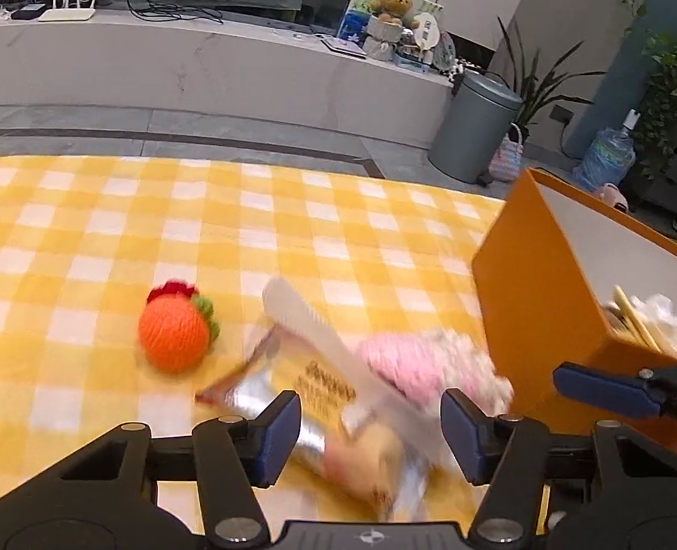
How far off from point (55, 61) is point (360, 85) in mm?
1105

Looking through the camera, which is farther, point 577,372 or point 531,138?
point 531,138

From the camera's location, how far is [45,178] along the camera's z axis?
13.07 inches

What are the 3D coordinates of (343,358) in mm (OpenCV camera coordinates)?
(2, 41, 217)

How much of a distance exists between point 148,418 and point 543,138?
2.520m

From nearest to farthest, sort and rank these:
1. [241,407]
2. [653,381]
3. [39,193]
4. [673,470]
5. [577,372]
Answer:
[673,470] → [653,381] → [577,372] → [241,407] → [39,193]

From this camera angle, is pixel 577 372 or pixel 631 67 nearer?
pixel 577 372

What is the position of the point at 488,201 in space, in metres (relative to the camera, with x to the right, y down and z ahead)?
(0.196, -0.098, 0.557)

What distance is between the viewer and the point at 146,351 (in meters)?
0.230

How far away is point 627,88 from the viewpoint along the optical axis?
6.747 ft

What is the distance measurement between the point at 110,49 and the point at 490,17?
61.22 inches

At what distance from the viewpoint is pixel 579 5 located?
5.491 feet

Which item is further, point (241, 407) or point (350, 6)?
point (350, 6)

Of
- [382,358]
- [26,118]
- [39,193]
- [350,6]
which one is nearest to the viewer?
[382,358]

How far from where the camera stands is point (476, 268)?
16.15 inches

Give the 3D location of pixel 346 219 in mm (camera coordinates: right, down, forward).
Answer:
(7, -52, 417)

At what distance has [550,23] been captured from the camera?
1.734 meters

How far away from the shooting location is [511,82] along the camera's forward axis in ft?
6.314

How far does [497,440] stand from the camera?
0.098m

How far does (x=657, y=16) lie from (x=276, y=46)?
212.9 cm

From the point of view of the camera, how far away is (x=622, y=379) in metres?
0.161

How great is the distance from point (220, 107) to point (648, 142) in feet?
7.889

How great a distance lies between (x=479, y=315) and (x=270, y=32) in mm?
1456
